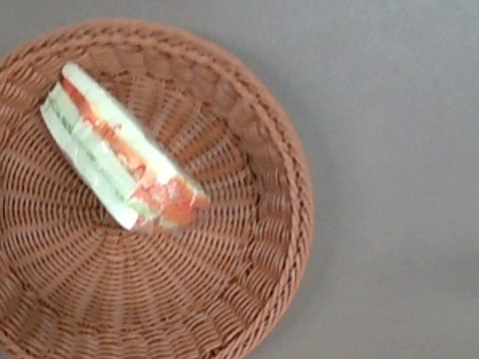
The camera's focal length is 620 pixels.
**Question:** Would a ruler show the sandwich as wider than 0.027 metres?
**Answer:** yes

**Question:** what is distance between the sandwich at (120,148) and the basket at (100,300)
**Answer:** My estimate is 0.170 metres.

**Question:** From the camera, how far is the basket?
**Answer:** The depth is 0.535 metres.

